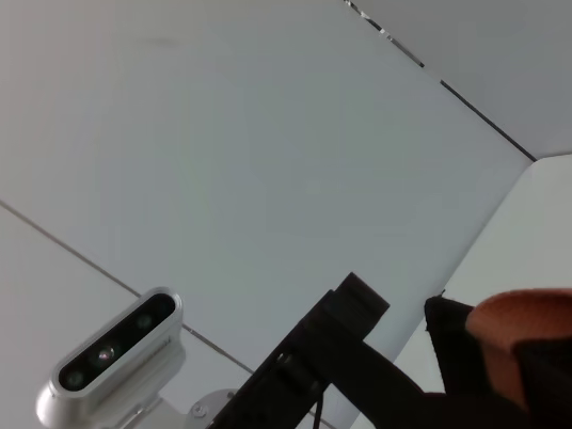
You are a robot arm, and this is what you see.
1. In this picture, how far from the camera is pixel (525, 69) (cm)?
The range from the camera to pixel (525, 69) is 66.4 cm.
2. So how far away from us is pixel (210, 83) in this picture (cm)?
The range from the camera to pixel (210, 83) is 73.3 cm.
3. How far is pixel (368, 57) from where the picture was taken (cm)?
The distance between the lens and pixel (368, 57) is 77.3 cm.
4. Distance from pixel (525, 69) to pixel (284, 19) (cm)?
The straight-line distance between pixel (284, 19) and pixel (525, 69) is 27.5 cm.
